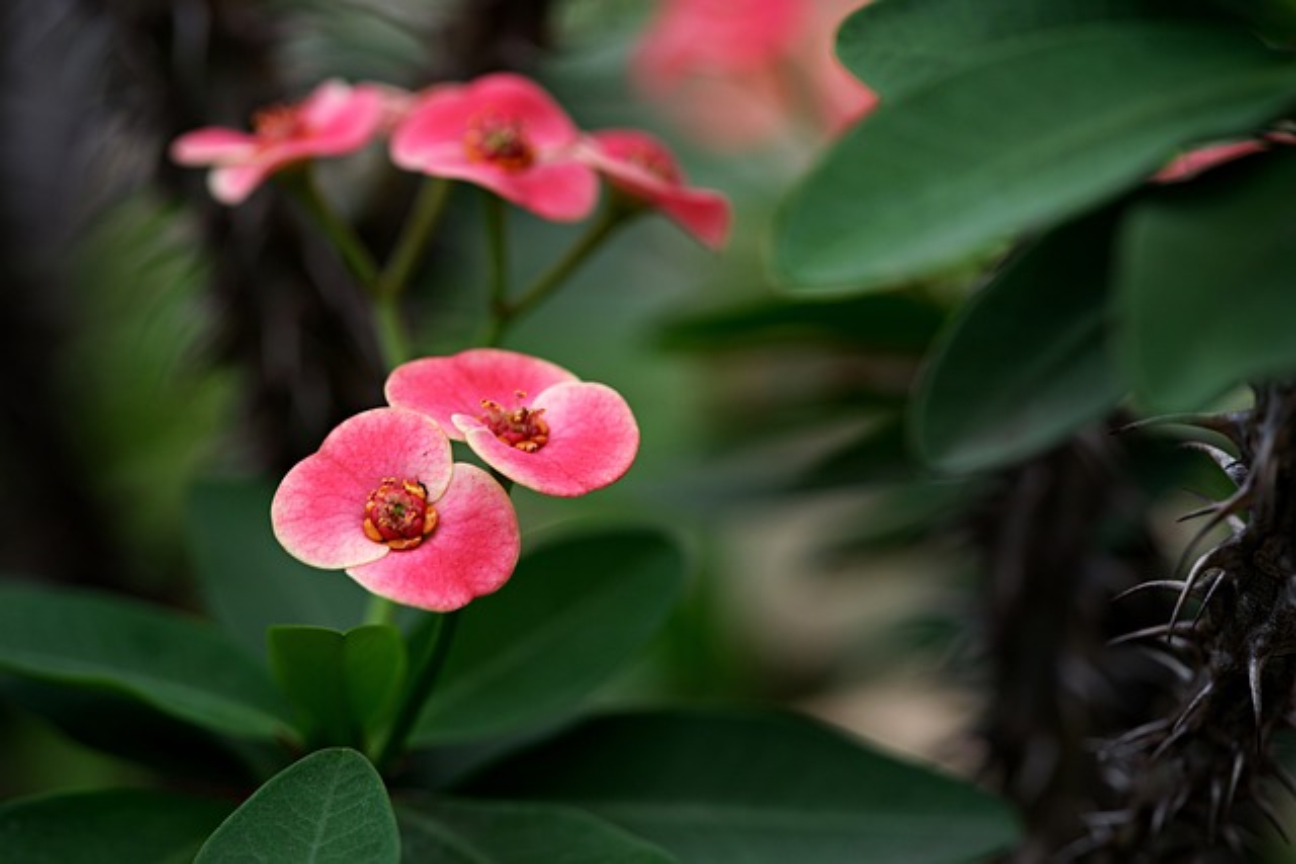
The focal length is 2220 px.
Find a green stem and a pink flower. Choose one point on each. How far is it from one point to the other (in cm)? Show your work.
Green stem: pixel (418, 684), depth ≈ 28.6 cm
Pink flower: pixel (523, 417), depth ≈ 27.3 cm
Difference in the image plane ≈ 3.7 cm
Depth difference = 28.6 − 27.3 = 1.3 cm
Straight-line distance = √(difference in the image plane² + depth difference²) = √(3.7² + 1.3²) = 3.9 cm
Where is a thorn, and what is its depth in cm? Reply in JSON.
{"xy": [1197, 421], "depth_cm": 26.4}
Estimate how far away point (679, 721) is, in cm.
32.2
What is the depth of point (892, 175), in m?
0.256
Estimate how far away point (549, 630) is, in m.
0.318
